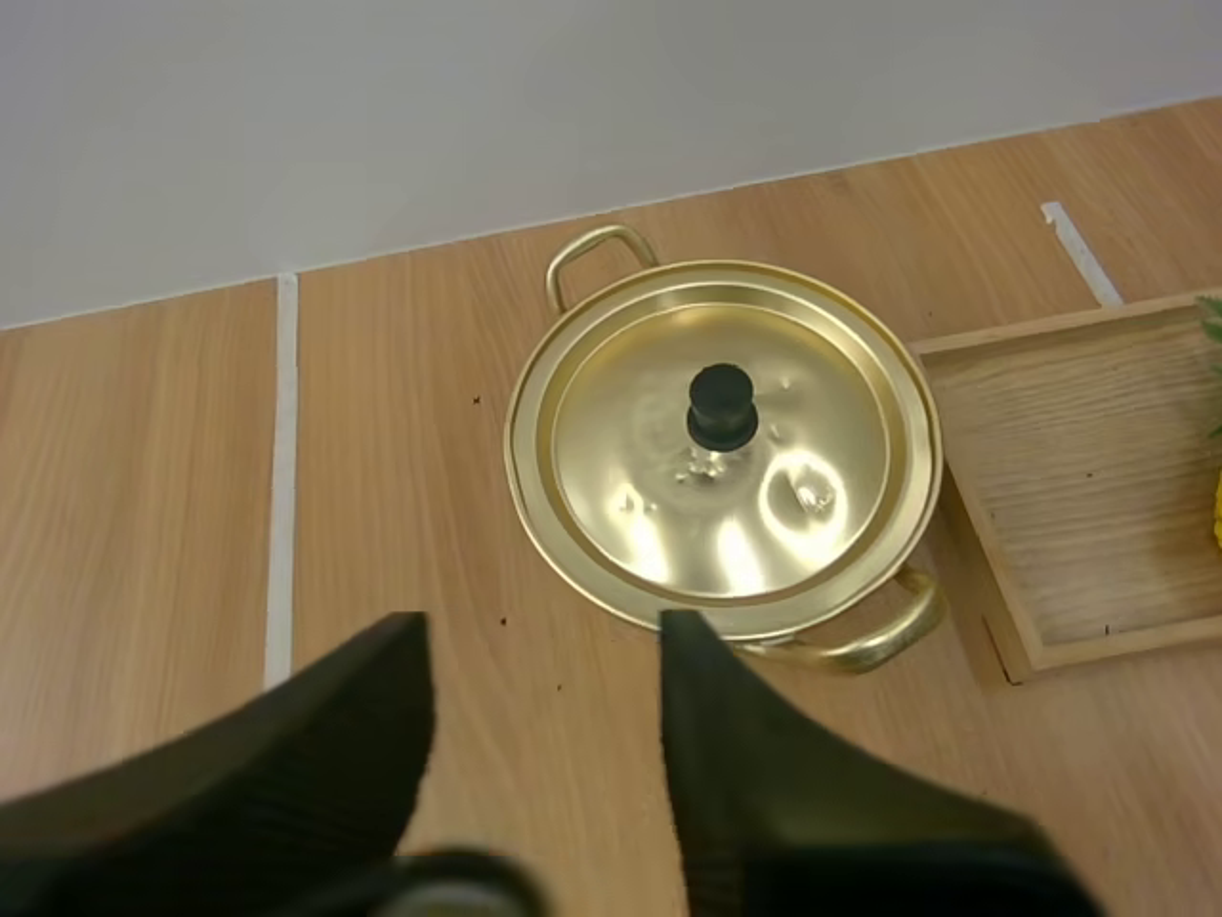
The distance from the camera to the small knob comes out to 27 centimeters.
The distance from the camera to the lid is 28 centimeters.
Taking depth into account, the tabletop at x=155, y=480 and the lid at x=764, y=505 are 32 centimeters apart.
